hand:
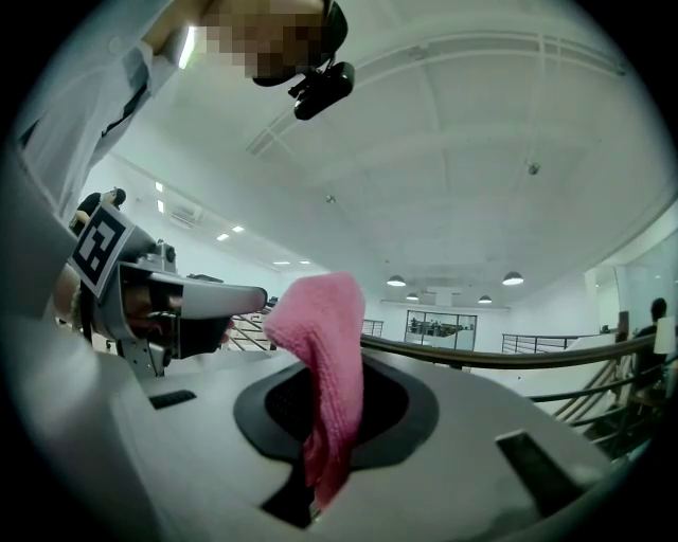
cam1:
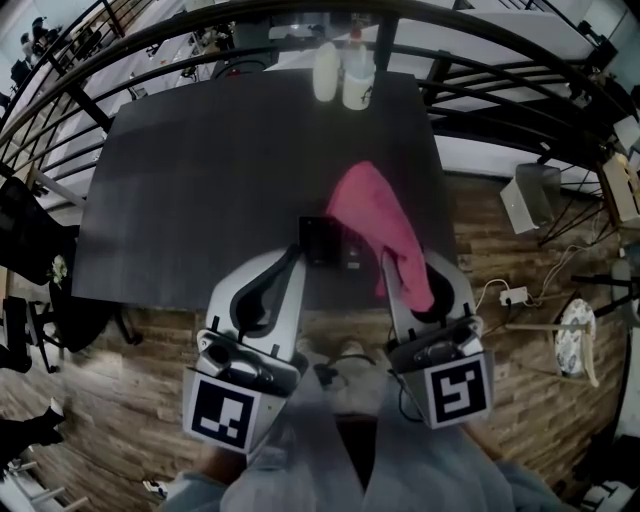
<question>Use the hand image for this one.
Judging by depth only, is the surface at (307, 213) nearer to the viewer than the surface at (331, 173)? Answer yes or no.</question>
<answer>no</answer>
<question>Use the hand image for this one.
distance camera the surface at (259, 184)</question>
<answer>2.68 metres</answer>
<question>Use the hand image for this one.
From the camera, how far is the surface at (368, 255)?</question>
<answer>5.41 metres</answer>
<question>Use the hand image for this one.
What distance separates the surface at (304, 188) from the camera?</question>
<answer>3.25 metres</answer>
